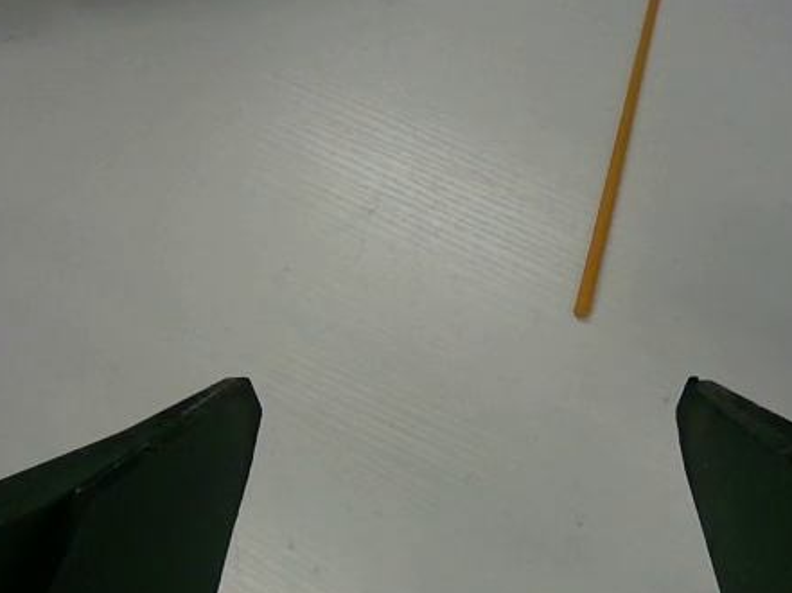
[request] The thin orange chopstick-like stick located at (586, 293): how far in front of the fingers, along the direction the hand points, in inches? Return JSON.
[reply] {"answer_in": 5.5}
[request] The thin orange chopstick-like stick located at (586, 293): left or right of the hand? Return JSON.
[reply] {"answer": "right"}
